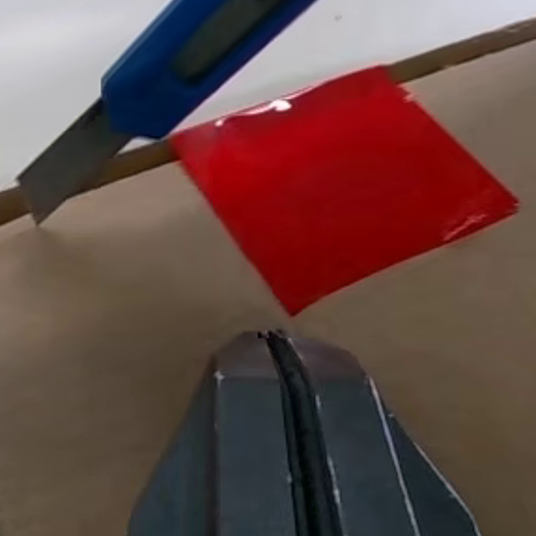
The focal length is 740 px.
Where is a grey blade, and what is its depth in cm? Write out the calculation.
Position in the image: (66, 165)
Edge pixels: (26, 208), (111, 127)
Span in pixels = sqrt((111 - 26)^2 + (208 - 127)^2) = 117 px
Physical span: about 2.2 cm
Depth = focal length * physical span / span in pixels = 740 * 2.2 / 117 = 13.9 cm
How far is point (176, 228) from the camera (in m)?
0.13
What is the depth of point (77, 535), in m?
0.09
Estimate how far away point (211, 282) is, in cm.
12.0
